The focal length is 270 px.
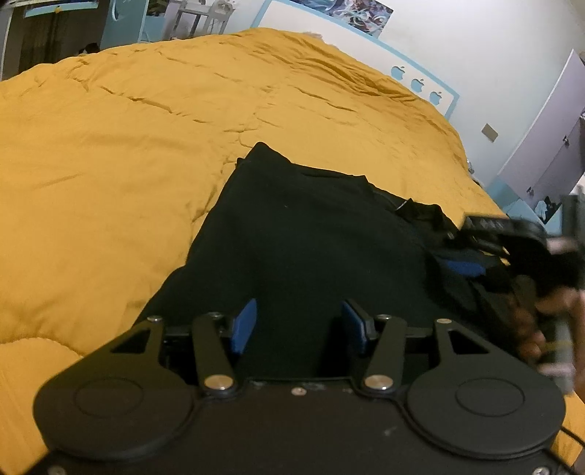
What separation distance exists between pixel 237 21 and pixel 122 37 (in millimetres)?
980

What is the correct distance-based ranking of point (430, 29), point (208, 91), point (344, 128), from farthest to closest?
point (430, 29) > point (344, 128) > point (208, 91)

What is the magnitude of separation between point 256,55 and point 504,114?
78.48 inches

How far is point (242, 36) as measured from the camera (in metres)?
1.16

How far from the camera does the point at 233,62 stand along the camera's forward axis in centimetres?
74.7

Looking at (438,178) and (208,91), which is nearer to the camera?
(208,91)

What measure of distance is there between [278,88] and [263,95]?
170 mm

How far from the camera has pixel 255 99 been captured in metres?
0.55

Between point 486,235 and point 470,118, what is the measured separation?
2134 millimetres

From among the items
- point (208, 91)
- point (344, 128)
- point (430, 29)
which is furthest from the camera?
point (430, 29)

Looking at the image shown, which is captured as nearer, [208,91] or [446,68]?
[208,91]

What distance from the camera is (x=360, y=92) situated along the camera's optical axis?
4.490 ft

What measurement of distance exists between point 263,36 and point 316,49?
12.37 inches

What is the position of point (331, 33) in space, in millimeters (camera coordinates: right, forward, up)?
(211, 1467, 1394)

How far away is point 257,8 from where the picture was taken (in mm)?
1357

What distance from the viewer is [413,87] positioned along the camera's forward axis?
1634 millimetres

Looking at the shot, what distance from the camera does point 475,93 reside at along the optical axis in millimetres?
1569

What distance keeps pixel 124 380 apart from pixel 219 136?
1.176 feet

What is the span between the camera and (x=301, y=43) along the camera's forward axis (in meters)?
1.26

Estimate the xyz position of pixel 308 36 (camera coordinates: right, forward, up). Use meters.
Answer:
(0.044, 1.306, 1.206)

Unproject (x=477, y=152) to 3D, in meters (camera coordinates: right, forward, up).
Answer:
(1.500, 1.862, 0.717)

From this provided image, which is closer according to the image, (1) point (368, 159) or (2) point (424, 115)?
(1) point (368, 159)

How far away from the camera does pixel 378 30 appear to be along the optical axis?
142.6 centimetres
